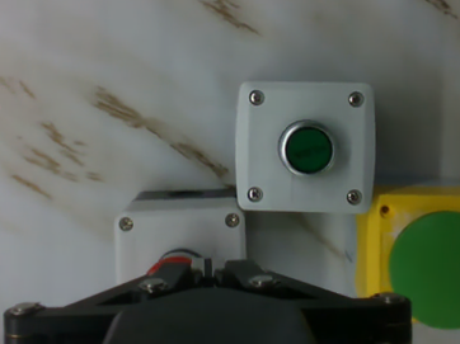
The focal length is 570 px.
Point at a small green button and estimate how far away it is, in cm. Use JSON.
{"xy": [309, 146], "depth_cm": 29.1}
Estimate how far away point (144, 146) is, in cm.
37.5
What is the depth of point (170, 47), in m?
0.373
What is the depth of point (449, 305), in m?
0.290
